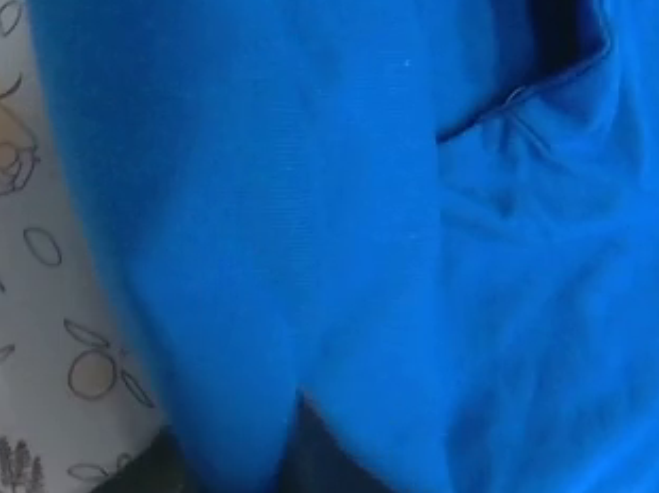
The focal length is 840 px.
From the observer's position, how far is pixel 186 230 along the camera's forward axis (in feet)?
0.431

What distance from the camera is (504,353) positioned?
0.182 metres

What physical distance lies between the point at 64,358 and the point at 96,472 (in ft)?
0.077

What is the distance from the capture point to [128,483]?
94mm

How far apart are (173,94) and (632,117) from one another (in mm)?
112

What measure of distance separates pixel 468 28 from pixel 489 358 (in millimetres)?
69

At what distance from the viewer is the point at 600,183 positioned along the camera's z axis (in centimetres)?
19.3

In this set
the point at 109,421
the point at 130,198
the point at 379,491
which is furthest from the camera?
the point at 109,421

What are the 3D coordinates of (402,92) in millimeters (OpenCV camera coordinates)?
(14, -29, 162)

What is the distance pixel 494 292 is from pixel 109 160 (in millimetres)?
91

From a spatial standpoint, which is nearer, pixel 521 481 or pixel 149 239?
pixel 149 239

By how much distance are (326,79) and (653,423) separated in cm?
11.7

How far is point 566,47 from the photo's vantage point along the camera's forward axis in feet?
0.613

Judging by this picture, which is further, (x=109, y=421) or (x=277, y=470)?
(x=109, y=421)

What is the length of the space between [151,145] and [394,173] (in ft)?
0.162

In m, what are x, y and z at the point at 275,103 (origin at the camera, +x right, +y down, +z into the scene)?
(-0.009, -0.024, 0.144)

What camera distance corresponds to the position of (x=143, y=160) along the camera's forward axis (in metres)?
0.129

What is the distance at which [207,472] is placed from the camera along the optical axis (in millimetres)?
110

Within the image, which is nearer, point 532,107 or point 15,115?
point 15,115

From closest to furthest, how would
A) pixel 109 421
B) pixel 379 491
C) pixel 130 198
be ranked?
pixel 379 491 → pixel 130 198 → pixel 109 421

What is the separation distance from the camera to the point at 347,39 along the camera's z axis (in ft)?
0.509

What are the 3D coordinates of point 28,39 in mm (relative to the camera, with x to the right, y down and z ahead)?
(-52, -36, 142)

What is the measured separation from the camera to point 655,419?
0.203 metres
